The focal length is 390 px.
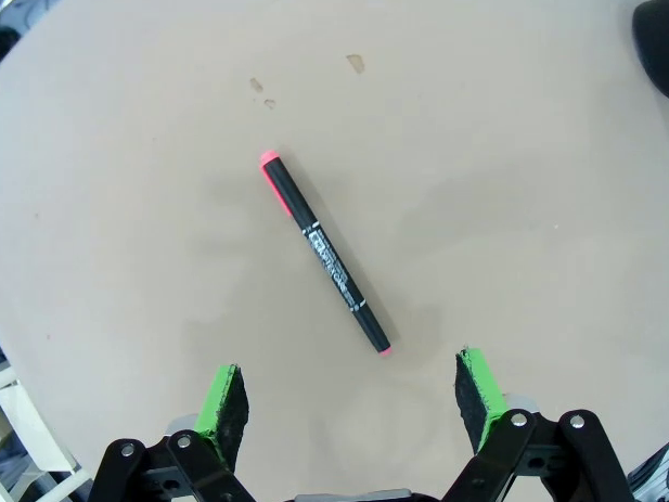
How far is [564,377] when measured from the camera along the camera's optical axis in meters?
0.230

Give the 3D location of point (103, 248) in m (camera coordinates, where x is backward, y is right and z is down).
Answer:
(-0.232, -0.154, -0.002)

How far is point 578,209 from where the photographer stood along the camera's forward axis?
0.692 feet

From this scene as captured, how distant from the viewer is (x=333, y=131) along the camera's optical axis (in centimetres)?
21.3

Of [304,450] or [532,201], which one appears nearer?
[532,201]

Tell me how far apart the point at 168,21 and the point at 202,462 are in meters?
0.245

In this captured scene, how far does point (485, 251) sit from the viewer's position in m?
0.219

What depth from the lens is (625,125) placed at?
0.199 meters

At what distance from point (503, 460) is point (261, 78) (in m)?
0.215

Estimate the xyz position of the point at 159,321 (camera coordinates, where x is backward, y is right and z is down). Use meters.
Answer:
(-0.238, -0.115, 0.046)

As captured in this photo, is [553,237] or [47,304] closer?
[553,237]

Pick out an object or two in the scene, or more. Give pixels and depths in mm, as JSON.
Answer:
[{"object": "dark pen", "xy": [324, 256], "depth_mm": 217}]

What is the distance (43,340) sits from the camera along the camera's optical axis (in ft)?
0.814

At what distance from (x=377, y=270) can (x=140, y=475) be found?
0.168 m

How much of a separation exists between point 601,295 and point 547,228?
6.5 cm

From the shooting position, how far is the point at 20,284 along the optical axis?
0.241 meters

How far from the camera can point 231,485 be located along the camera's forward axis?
0.246ft
